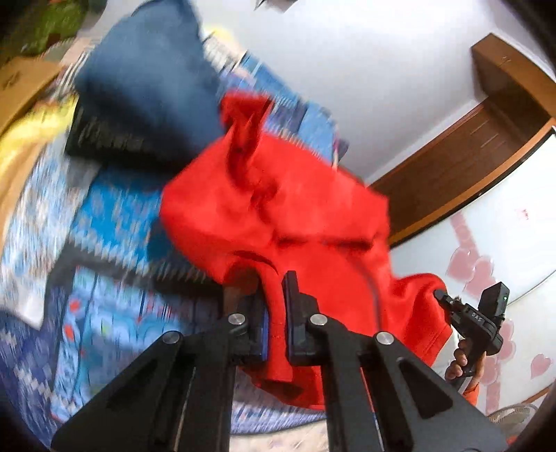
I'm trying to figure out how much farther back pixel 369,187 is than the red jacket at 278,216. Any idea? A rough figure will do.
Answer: around 196 cm
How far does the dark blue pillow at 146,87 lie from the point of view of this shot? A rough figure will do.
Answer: around 14 cm
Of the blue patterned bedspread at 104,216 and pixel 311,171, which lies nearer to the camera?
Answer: the blue patterned bedspread at 104,216
